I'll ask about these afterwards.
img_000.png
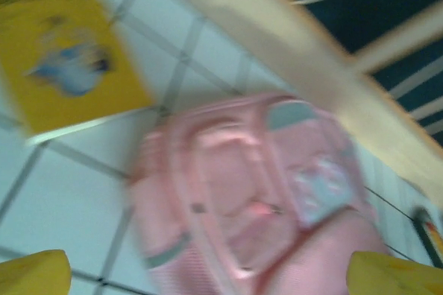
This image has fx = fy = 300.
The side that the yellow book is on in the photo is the left.
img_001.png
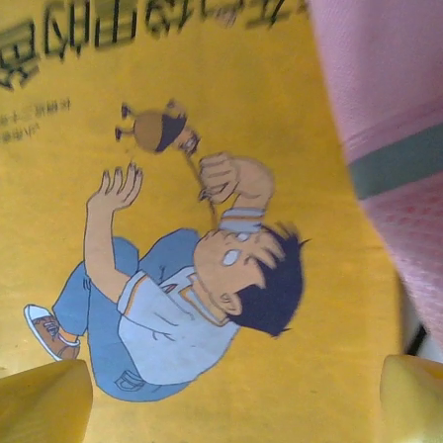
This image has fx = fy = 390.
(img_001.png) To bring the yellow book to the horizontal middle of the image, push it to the left.
